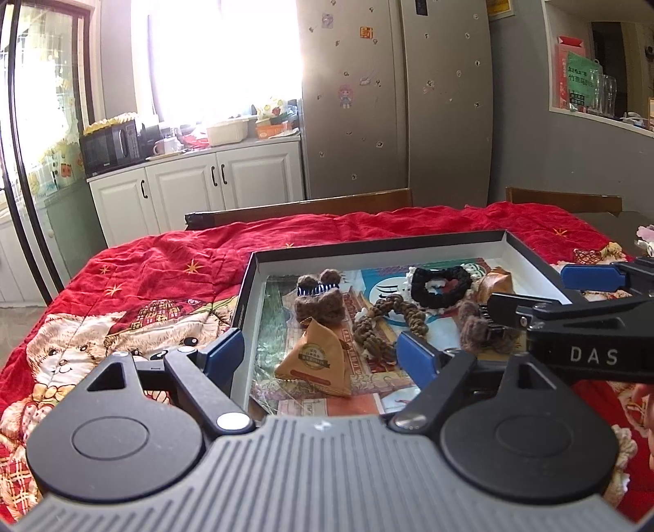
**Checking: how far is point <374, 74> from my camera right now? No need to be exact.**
In camera coordinates, point <374, 74> has a depth of 107 centimetres.

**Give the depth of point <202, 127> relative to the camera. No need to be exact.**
Point <202, 127> lies at roughly 167 centimetres from the camera.

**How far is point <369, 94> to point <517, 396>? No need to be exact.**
Point <369, 94> and point <517, 396> sit about 128 centimetres from each other.

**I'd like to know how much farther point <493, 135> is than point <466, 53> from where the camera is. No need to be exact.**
The offset in depth of point <493, 135> relative to point <466, 53> is 26 centimetres.

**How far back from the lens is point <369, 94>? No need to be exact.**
As far as I can tell, point <369, 94> is 111 centimetres from the camera.

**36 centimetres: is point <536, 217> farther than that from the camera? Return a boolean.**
true

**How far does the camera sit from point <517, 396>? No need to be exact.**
Looking through the camera, point <517, 396> is about 6 centimetres away.

